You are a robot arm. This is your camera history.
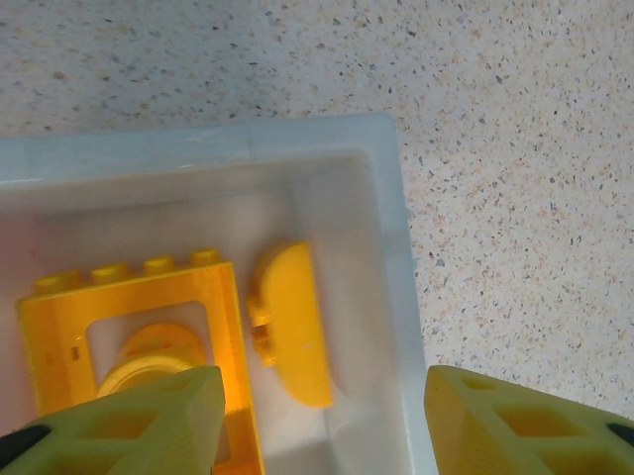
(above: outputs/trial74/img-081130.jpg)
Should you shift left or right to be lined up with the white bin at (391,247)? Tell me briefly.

Looks like right.

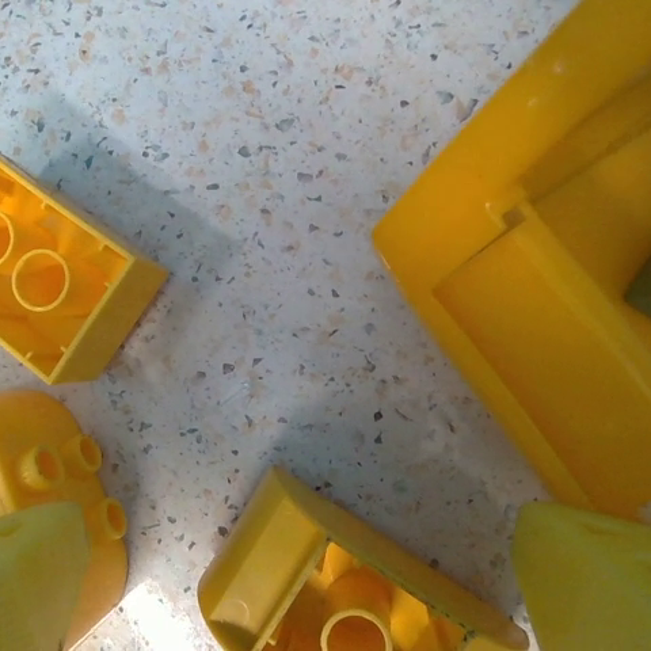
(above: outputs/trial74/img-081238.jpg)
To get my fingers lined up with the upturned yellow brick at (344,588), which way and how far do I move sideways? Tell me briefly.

1 centimetre to the right, roughly.

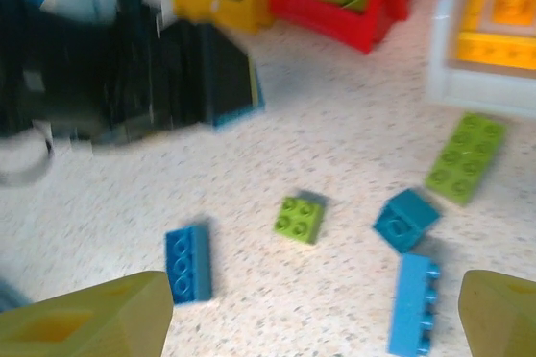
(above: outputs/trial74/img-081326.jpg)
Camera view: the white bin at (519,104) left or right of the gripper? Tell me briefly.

It's right for the white bin at (519,104).

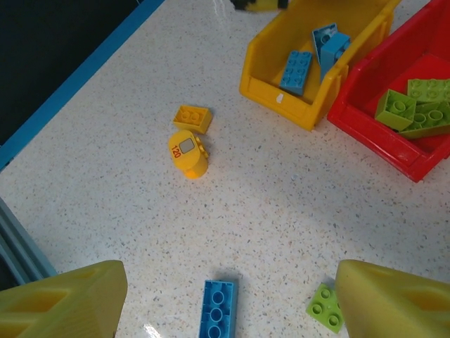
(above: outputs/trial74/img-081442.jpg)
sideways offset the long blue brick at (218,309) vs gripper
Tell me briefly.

Roughly 1 centimetre to the left.

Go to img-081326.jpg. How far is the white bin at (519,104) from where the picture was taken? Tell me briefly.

It's roughly 25 centimetres from the lens.

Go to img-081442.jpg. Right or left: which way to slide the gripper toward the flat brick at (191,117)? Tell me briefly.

Hmm, left.

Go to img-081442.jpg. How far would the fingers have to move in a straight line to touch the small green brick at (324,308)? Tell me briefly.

roughly 21 centimetres

